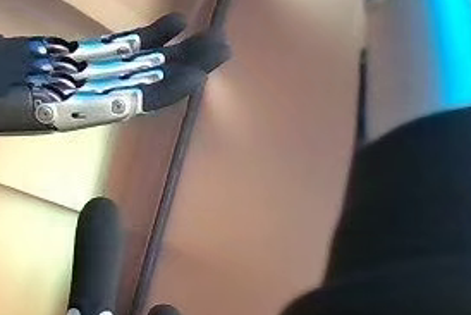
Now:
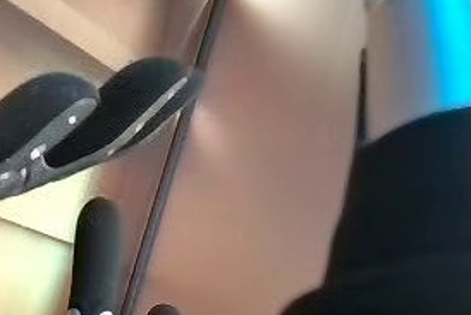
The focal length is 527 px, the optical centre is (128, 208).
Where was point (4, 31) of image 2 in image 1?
[17, 4]
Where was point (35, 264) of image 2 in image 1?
[53, 235]
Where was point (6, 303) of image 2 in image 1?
[26, 279]
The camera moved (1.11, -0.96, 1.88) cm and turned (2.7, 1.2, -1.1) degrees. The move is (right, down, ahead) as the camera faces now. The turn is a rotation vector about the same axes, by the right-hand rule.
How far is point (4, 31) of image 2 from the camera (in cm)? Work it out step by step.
Same point in image 1: (17, 4)
Lens distortion: small
Corrected for the turn = (17, 4) rotated by (-2.7, -1.2, 1.1) degrees = (11, 29)
Shift in x = 11 − 4 = 7 px, too small to triangulate
Estimated depth ≈ 110.5 cm
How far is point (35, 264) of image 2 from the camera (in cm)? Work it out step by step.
Same point in image 1: (53, 235)
Lens distortion: small
Corrected for the turn = (53, 235) rotated by (-2.7, -1.2, 1.1) degrees = (41, 259)
Shift in x = 41 − 35 = 6 px, too small to triangulate
Estimated depth ≈ 120.5 cm
